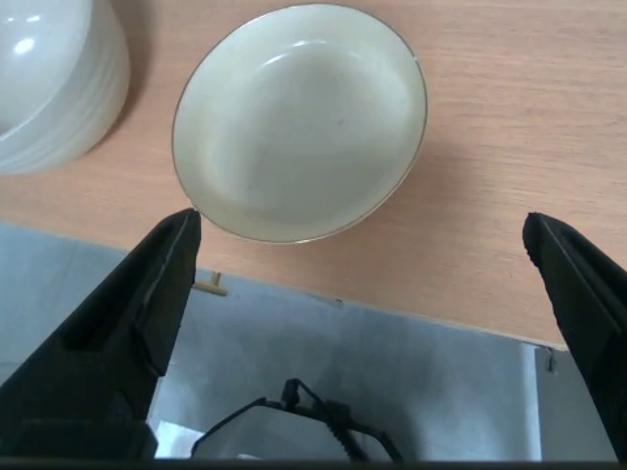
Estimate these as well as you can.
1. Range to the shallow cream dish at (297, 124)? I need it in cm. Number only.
26.8
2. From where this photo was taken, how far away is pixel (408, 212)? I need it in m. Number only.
0.236
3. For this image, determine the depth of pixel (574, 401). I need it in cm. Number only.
59.8
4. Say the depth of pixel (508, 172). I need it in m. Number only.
0.230
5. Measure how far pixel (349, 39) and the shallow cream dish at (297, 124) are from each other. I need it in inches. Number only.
2.4
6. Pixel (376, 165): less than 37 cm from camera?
yes
